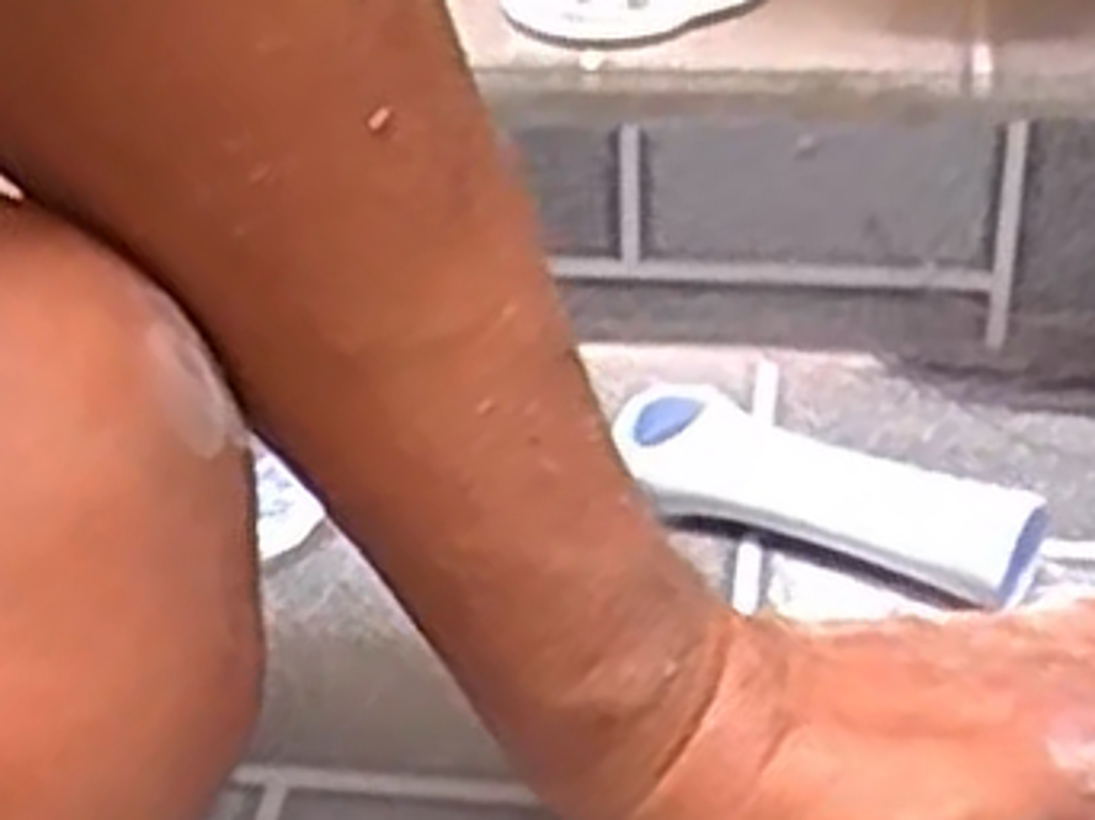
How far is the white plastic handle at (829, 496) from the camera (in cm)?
52.5
